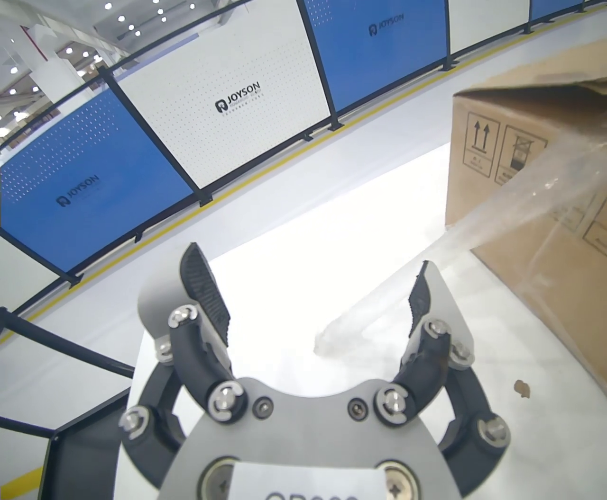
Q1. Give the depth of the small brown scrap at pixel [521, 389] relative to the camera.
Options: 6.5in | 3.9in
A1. 6.5in

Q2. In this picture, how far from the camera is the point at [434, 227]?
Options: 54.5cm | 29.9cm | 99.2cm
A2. 29.9cm

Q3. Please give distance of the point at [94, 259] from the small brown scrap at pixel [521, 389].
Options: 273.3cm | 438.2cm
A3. 273.3cm

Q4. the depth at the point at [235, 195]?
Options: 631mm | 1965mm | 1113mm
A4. 1965mm

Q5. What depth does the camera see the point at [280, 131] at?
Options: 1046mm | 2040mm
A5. 2040mm

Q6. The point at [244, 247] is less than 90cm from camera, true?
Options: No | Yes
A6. Yes

